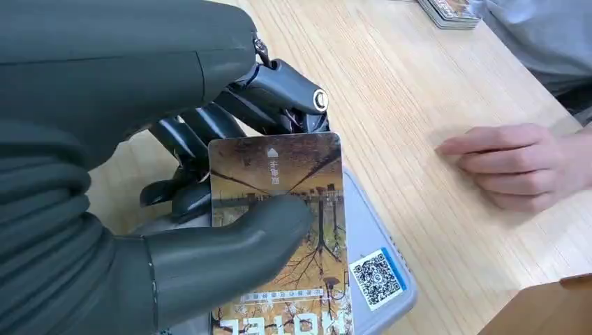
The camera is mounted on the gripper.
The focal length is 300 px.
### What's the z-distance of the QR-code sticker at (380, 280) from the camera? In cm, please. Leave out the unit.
14

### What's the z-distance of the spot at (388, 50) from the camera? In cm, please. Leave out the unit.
31

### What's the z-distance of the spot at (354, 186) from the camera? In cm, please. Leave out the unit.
16

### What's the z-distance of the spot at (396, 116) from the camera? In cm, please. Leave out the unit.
25

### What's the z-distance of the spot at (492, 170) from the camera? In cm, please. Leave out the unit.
22

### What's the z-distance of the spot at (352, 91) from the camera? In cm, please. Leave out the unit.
25

